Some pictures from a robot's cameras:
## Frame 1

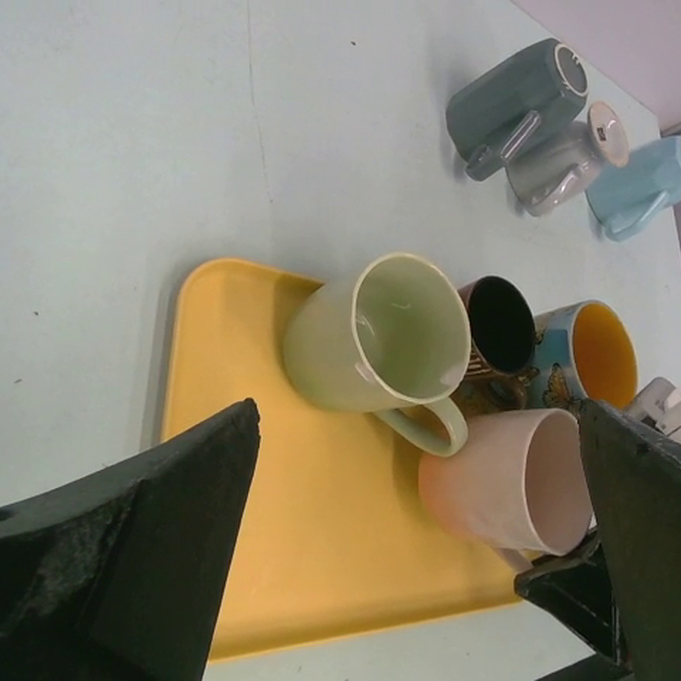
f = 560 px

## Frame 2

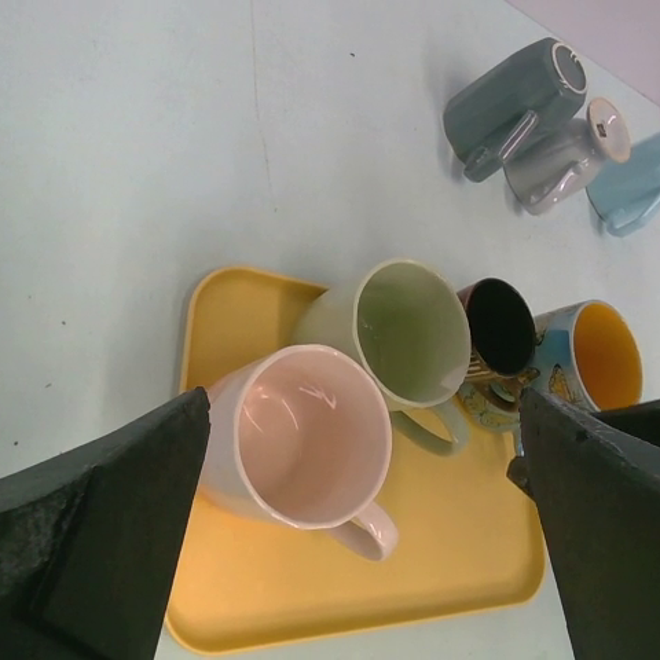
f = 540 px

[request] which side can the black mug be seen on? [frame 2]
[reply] Right.
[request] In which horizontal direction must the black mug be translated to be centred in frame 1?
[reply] Left.
